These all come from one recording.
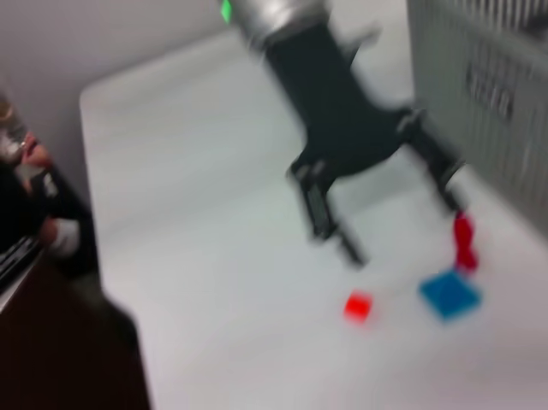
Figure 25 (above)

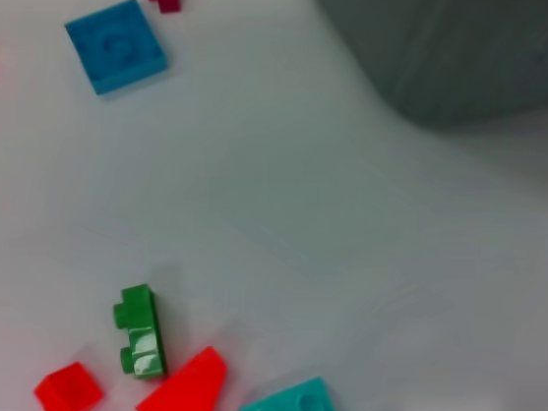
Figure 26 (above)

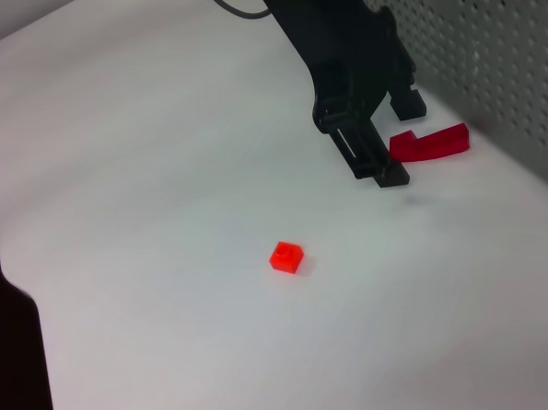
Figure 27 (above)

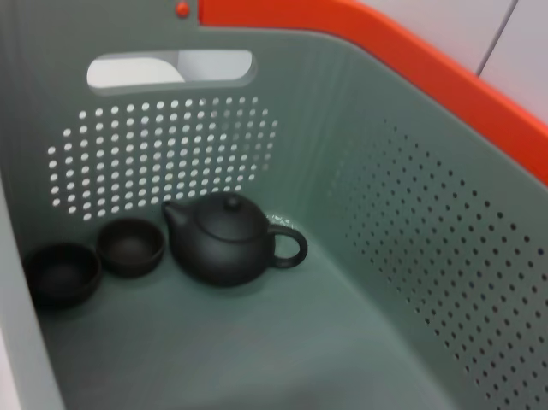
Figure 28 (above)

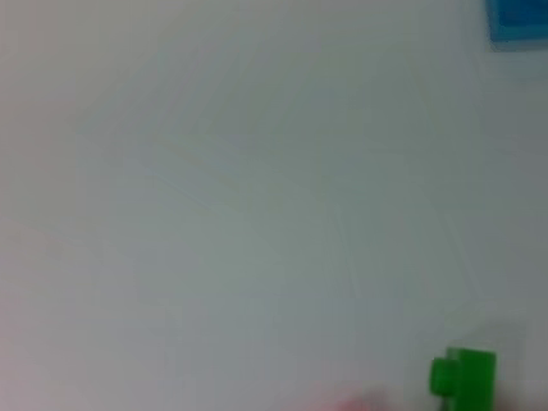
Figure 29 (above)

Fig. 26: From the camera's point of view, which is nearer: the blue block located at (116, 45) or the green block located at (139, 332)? green block
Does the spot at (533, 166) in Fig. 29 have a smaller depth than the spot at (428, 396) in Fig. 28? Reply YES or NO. YES
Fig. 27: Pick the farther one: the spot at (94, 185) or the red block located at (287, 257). spot at (94, 185)
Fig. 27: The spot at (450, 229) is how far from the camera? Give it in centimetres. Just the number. 33.0
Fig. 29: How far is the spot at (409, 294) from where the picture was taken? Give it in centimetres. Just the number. 20.6
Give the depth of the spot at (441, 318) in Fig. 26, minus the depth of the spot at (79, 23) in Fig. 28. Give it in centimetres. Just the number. -5.0
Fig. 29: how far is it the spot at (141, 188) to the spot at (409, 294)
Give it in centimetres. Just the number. 7.8
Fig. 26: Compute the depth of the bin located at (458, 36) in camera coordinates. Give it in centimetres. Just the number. 18.8
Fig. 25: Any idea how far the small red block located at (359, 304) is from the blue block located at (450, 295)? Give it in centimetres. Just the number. 6.5
